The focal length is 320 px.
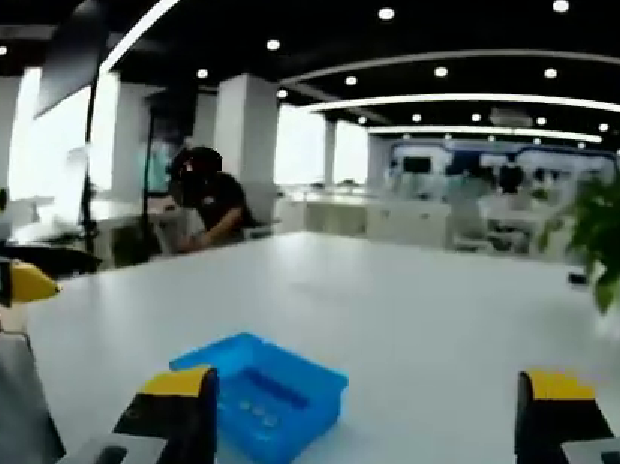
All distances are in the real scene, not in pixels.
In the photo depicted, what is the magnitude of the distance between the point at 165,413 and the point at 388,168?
209.74 inches

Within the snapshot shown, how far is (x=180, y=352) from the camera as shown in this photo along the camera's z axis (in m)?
0.42

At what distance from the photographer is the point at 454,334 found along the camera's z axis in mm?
481

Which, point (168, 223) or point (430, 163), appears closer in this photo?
point (168, 223)

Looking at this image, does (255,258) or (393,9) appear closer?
(255,258)

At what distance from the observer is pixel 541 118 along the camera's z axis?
3.65 m

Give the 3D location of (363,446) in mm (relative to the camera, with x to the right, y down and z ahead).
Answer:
(43, 215, 261)

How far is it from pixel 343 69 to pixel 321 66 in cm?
30.2

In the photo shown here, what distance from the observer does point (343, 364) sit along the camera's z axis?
0.42m

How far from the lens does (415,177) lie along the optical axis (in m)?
4.92

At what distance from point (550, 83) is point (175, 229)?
4.63 metres

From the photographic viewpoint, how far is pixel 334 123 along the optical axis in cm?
497.9

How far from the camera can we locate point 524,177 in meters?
3.93

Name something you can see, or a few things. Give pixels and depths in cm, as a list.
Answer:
- container (259, 392): 34.5 cm

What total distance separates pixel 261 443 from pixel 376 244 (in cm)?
100.1

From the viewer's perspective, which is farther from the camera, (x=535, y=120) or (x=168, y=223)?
(x=535, y=120)

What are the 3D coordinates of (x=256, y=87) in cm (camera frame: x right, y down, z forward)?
(-74.5, -184.4, 378.0)

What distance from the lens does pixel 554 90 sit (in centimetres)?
309.4
